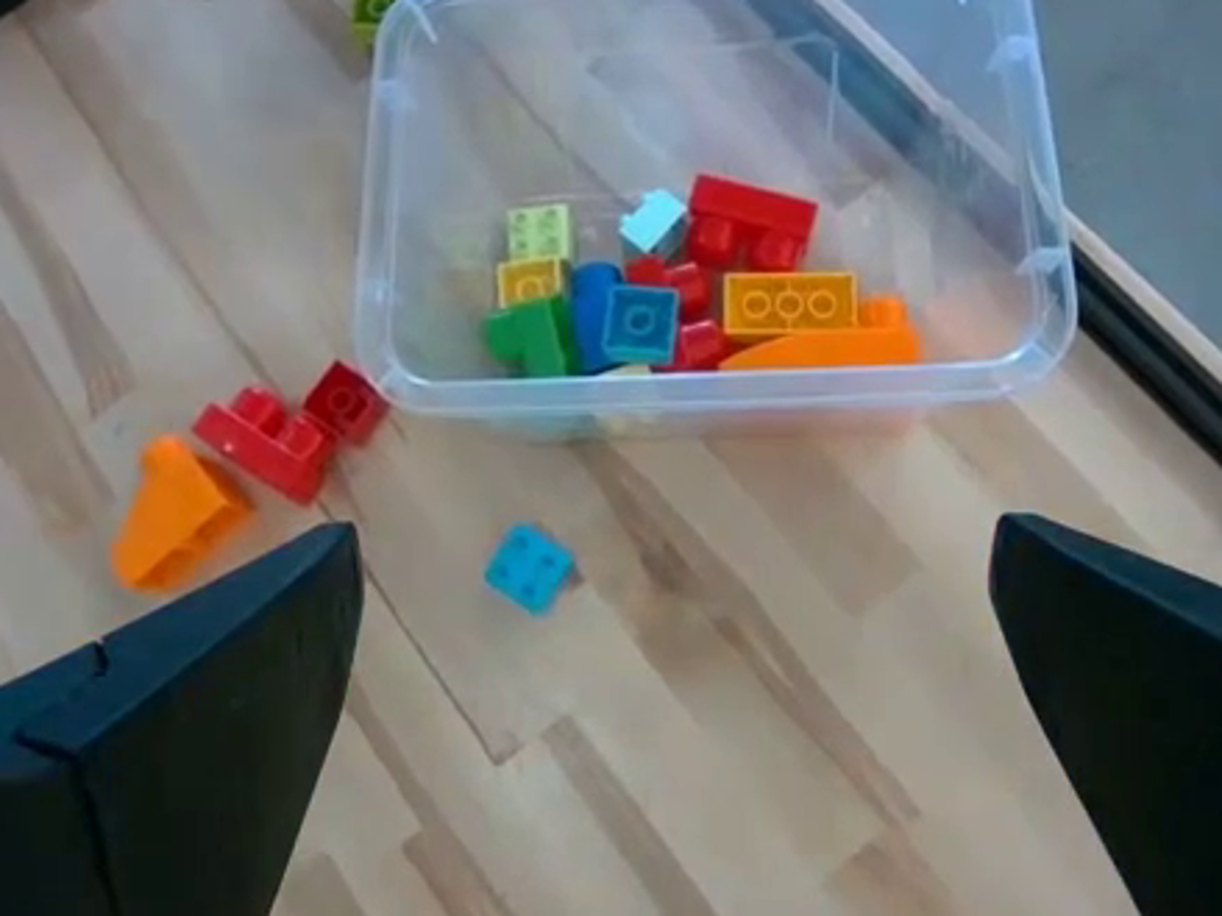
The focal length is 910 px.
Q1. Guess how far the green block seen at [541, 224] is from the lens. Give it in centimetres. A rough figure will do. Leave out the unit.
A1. 48

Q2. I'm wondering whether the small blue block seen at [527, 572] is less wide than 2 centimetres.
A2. No

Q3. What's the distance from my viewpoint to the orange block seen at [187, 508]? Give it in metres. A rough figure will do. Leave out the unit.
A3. 0.45

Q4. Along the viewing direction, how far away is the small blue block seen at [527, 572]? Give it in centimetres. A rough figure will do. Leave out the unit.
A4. 43

